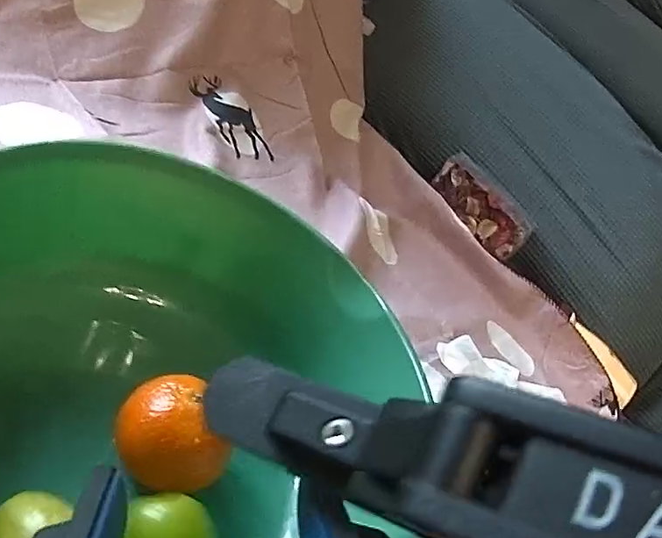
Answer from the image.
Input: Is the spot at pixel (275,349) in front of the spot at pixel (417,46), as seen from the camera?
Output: Yes.
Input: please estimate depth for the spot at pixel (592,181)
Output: I'd estimate 64.0 cm.
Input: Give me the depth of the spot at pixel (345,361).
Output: Somewhere near 24.1 cm.
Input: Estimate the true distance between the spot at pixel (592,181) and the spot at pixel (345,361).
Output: Best guess: 54.7 cm.
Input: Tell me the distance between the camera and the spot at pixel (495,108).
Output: I'd estimate 66.6 cm.
